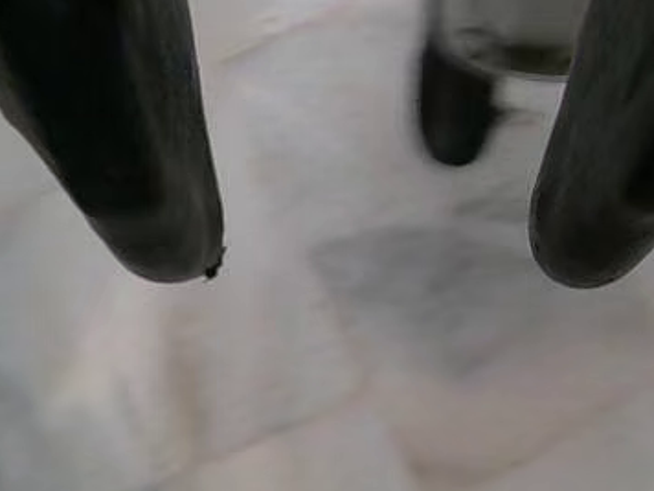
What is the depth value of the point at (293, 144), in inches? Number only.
24.3
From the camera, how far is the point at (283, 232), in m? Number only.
0.617
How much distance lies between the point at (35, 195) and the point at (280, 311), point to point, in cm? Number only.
23.0
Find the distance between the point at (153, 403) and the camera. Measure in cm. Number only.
62.3
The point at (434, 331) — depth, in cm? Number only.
60.5
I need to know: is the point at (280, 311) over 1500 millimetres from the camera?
No.
